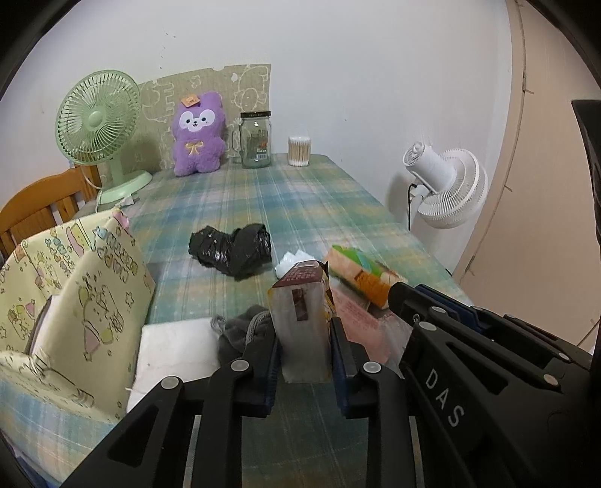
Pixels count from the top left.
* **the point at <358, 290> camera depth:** 194 millimetres
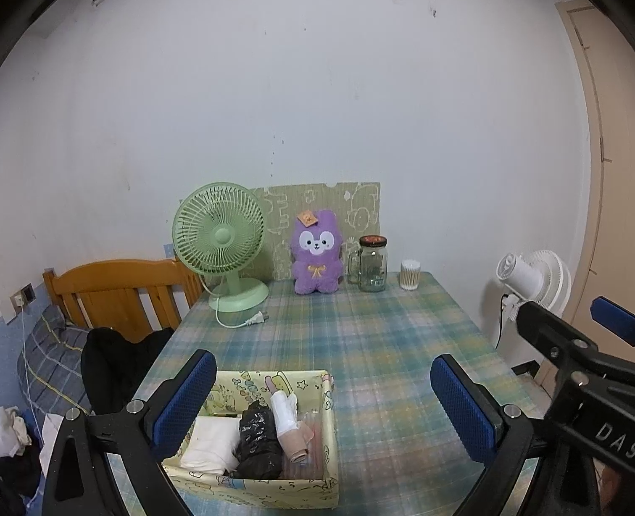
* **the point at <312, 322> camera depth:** 570 millimetres
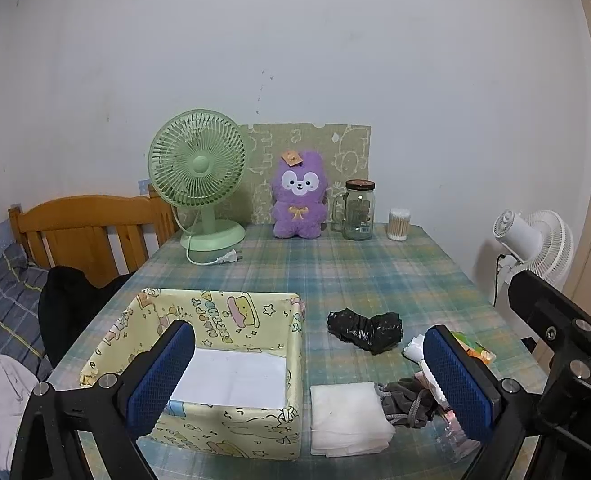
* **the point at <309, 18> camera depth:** 559 millimetres
